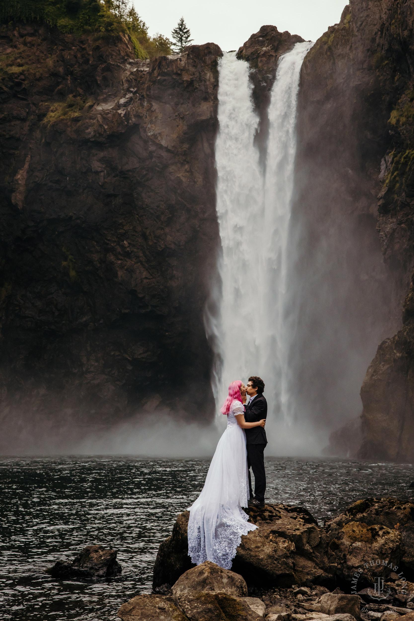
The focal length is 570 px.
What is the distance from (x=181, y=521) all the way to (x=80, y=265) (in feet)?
112

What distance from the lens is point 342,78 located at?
36531mm

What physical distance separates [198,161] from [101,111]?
300 inches

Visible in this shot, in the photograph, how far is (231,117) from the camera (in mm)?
41438

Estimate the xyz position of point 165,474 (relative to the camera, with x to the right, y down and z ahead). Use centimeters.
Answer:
(-180, 712, 2459)

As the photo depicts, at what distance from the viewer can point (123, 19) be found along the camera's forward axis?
47.8 meters

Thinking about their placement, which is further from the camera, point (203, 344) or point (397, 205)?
point (203, 344)

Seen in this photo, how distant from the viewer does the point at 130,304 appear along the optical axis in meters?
41.7

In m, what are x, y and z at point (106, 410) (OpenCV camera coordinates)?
(-7.79, 7.70, 43.75)

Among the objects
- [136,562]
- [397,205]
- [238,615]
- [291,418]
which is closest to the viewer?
[238,615]

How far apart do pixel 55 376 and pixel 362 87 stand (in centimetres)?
2976

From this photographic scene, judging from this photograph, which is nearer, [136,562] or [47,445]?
[136,562]

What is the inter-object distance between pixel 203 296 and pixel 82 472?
18699 millimetres

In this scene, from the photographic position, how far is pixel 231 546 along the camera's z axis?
9.45m

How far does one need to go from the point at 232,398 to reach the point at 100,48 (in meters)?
38.9

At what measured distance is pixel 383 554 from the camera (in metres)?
10.3

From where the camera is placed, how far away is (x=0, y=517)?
618 inches

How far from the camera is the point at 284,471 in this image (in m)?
24.3

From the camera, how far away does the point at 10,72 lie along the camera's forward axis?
3988cm

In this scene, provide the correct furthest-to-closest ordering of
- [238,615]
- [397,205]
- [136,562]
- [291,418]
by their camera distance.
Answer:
[291,418], [397,205], [136,562], [238,615]

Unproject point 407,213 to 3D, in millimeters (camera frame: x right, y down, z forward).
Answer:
(11491, -5532, 32469)

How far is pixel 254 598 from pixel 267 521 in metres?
1.66

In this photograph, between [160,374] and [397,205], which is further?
[160,374]
